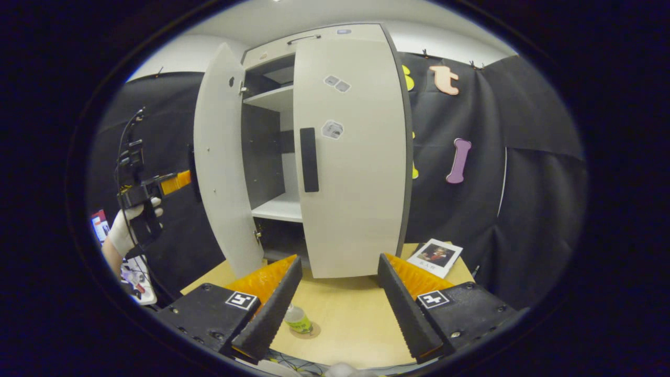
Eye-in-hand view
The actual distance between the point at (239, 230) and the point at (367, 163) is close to 46.0 centimeters.
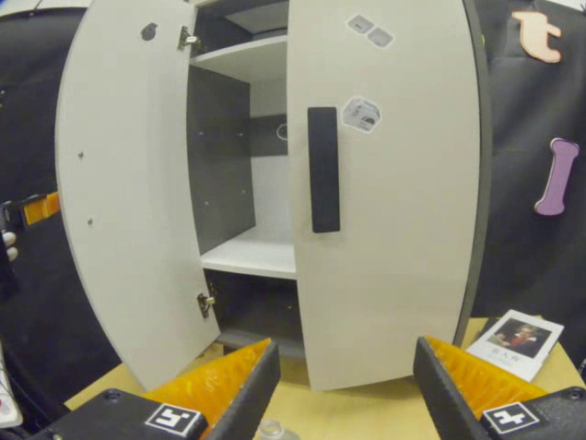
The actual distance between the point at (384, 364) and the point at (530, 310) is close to 80.4 centimeters.
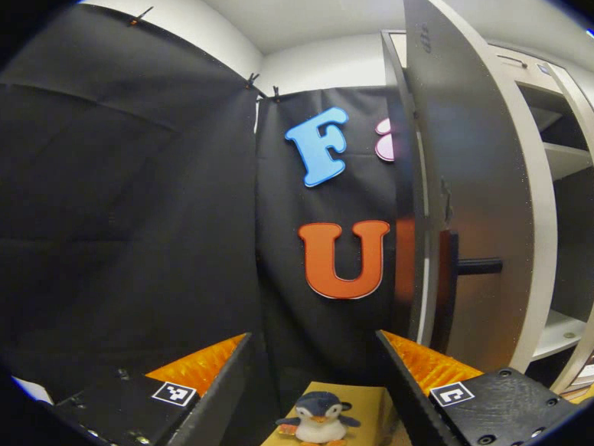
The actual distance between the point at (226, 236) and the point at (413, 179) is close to 64.1 centimeters.
